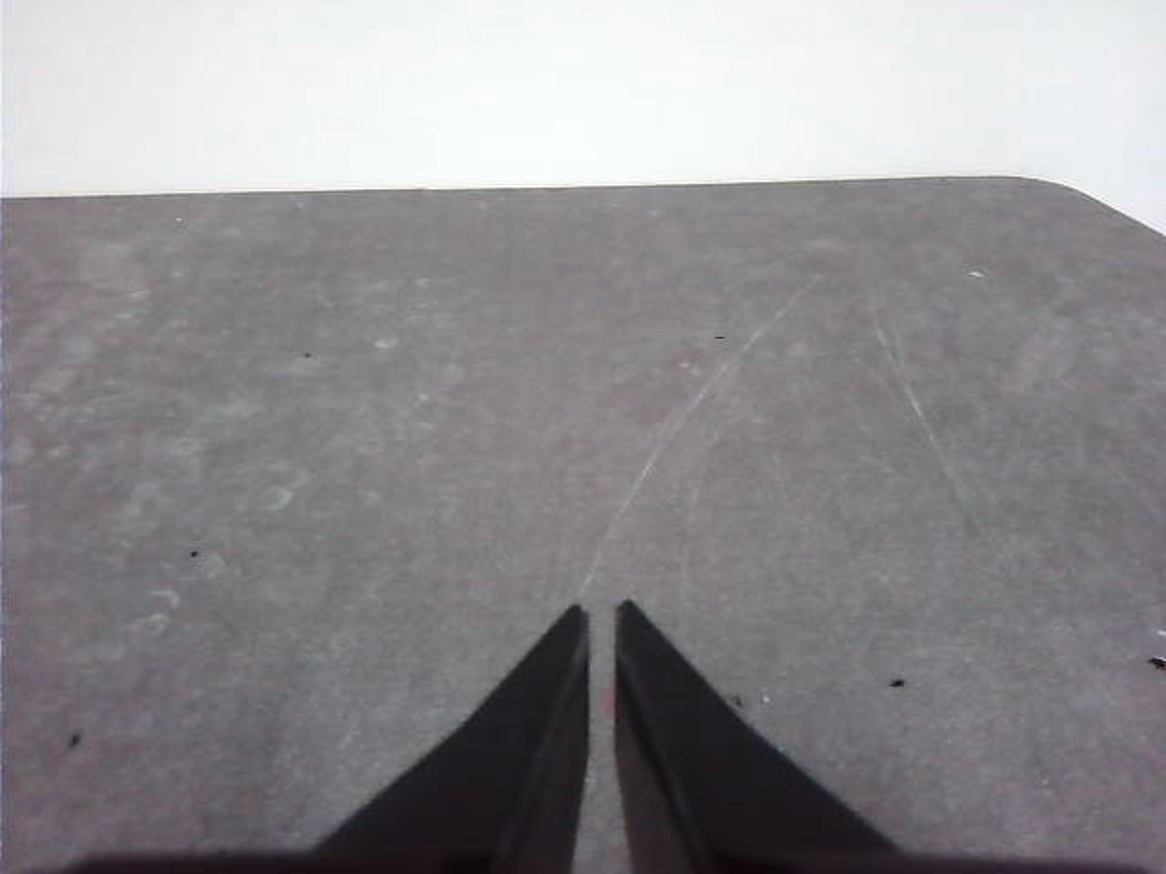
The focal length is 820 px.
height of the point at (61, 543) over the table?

Roughly 0.0 cm

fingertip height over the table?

Roughly 11.9 cm

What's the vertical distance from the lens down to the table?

Roughly 21.1 cm

